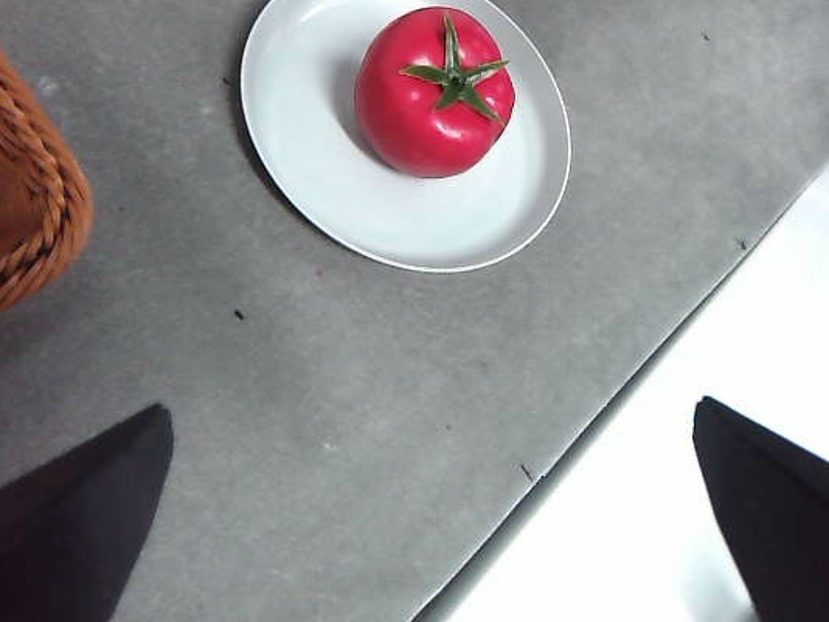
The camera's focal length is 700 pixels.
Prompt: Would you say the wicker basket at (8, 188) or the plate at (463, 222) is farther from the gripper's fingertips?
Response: The plate.

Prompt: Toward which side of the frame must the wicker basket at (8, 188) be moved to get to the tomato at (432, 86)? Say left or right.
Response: Right.

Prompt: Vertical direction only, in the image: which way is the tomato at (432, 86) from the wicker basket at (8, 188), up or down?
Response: Up.

